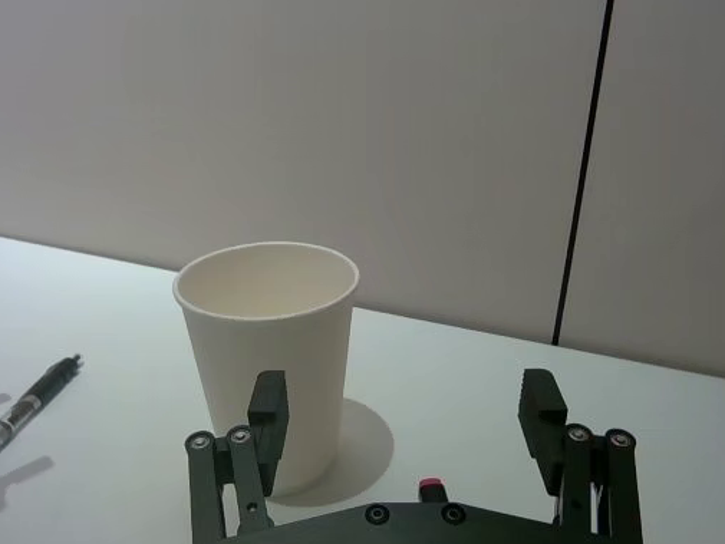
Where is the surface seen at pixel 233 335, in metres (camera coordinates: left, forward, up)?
(0.055, 0.241, -0.027)

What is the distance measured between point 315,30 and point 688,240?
0.299 meters

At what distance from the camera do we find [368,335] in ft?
1.474

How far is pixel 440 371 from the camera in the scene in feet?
1.317

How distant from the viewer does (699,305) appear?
1.264 feet

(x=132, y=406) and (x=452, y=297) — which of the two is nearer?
(x=132, y=406)

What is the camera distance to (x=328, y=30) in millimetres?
406

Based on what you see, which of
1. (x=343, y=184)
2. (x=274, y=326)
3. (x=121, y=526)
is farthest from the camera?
(x=343, y=184)

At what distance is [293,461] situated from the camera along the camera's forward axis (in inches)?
11.31

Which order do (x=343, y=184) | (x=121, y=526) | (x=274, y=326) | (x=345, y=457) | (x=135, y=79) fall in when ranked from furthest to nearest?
(x=135, y=79)
(x=343, y=184)
(x=345, y=457)
(x=121, y=526)
(x=274, y=326)

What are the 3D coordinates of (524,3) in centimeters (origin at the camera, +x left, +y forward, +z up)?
(-10.3, 35.3, 17.1)

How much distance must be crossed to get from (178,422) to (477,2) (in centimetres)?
32.7

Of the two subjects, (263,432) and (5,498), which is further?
(5,498)

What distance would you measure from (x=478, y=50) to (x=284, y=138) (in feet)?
0.546

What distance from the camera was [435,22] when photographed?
37.7 cm

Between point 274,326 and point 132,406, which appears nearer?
point 274,326

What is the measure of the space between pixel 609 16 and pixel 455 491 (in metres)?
0.295

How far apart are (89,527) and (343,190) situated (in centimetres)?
28.7

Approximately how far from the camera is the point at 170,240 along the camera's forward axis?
54.3cm

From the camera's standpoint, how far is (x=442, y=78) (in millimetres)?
390

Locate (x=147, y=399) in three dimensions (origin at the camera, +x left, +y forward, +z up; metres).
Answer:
(0.139, 0.366, -0.083)

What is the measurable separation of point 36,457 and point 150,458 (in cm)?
6.3

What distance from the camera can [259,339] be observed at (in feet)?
0.801
